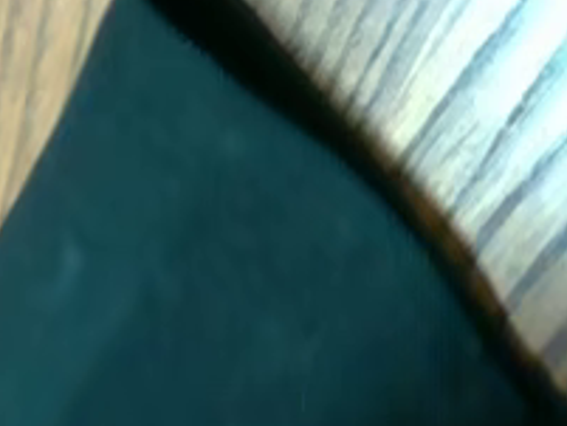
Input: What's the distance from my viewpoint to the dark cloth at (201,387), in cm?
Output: 18.4cm
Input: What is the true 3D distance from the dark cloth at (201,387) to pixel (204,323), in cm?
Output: 1.4cm
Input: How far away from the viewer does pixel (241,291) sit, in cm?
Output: 17.4cm
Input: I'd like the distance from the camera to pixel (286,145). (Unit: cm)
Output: 16.0cm
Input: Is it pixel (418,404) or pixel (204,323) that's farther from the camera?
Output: pixel (204,323)
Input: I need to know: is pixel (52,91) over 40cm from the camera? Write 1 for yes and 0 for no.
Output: 0
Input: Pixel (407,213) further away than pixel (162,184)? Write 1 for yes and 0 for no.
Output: 0
